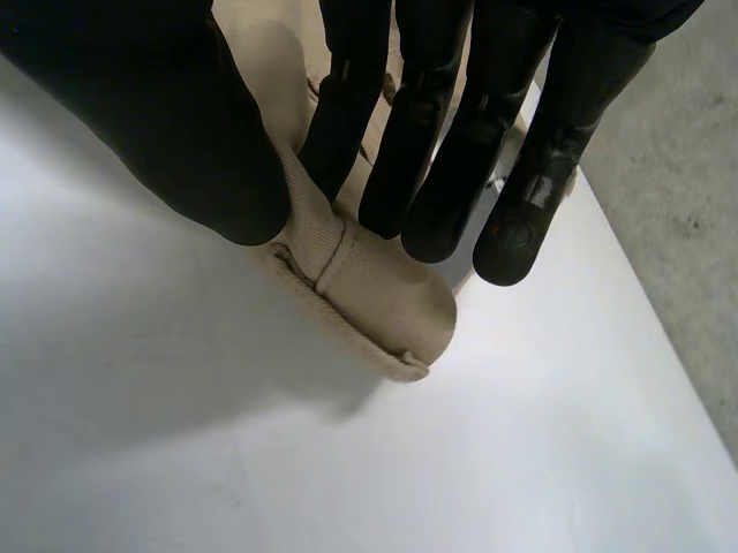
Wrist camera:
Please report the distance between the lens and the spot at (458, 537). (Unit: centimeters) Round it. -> 18 centimeters
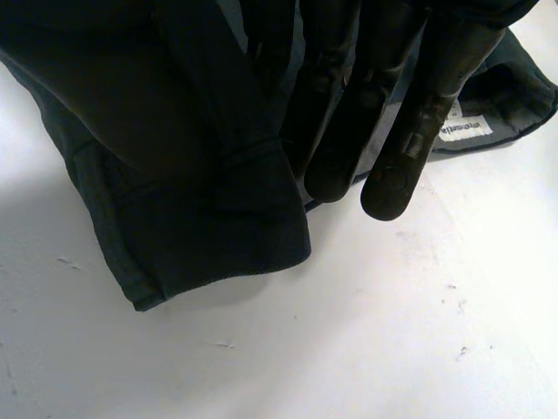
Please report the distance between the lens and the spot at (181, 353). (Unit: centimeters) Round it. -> 13 centimeters
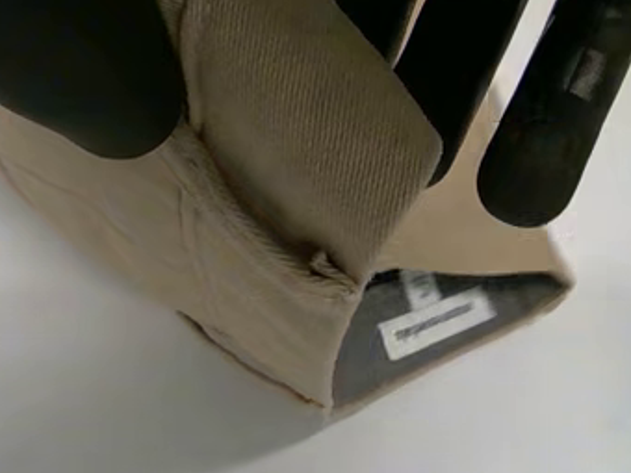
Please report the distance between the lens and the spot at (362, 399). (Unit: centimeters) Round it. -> 31 centimeters
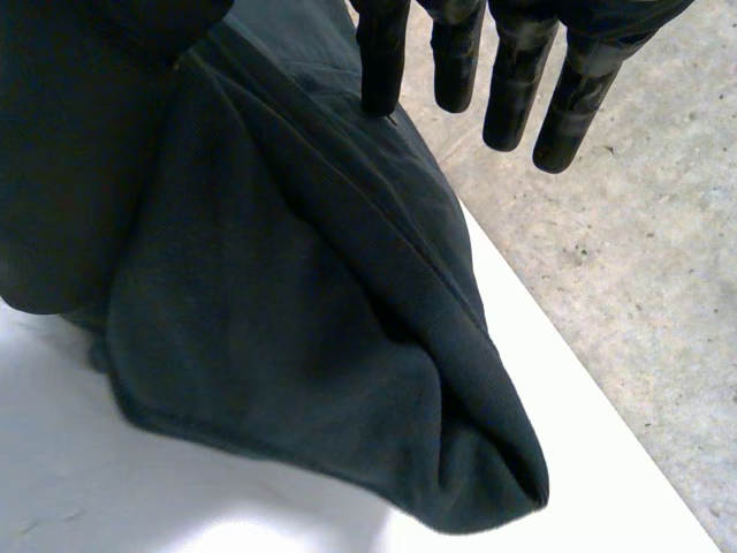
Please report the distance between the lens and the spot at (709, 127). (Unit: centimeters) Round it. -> 46 centimeters
